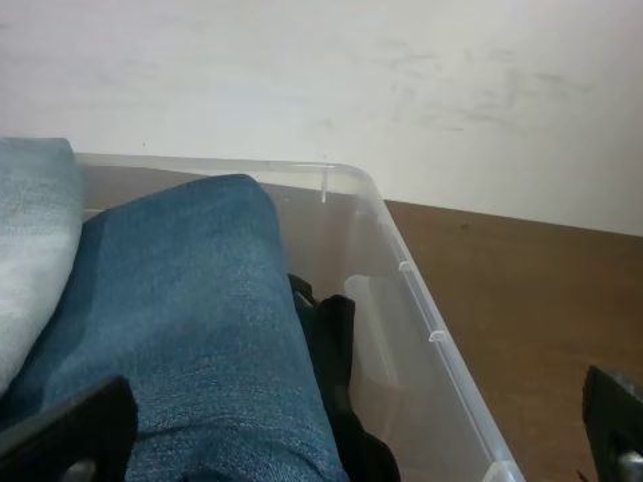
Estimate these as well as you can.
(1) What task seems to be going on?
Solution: Handling clothes in a storage bin
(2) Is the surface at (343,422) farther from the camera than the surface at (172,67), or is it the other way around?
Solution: The surface at (172,67)
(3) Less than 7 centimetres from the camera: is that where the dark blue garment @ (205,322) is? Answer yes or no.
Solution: No
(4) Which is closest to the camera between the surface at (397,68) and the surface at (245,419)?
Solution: The surface at (245,419)
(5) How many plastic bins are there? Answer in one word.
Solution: One
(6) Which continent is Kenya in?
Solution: Kenya is in Africa.
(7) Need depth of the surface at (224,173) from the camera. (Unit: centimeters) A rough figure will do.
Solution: 32 centimetres
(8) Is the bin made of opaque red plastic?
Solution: No, the bin is made of clear, see-through plastic.
